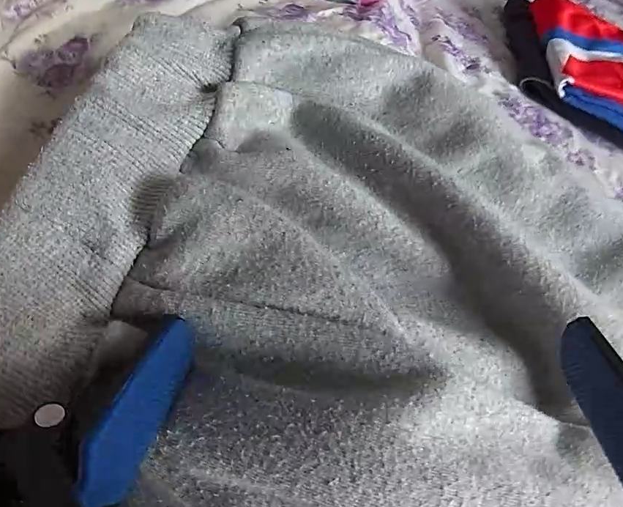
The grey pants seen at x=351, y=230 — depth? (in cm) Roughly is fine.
14
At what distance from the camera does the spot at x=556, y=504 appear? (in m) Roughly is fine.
0.11
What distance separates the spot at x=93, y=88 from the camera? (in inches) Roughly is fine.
5
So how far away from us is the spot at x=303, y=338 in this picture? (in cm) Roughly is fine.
12
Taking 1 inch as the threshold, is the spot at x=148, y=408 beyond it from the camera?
Yes
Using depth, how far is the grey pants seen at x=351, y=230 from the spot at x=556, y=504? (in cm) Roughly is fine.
11
